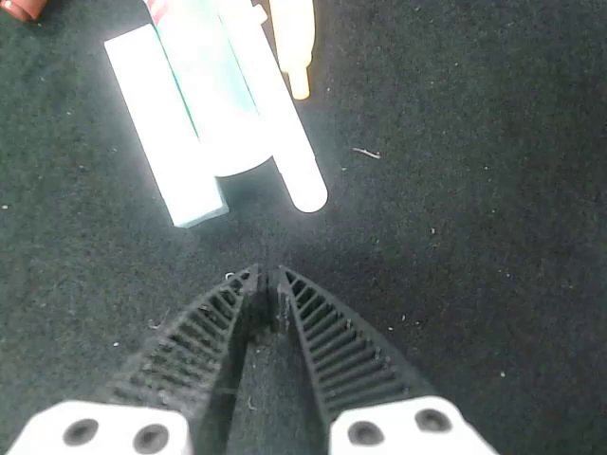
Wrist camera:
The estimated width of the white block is 1.8 cm.
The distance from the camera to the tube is 15.1 cm.
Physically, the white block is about 7.2 cm in length.
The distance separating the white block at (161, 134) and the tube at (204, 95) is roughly 2.0 cm.
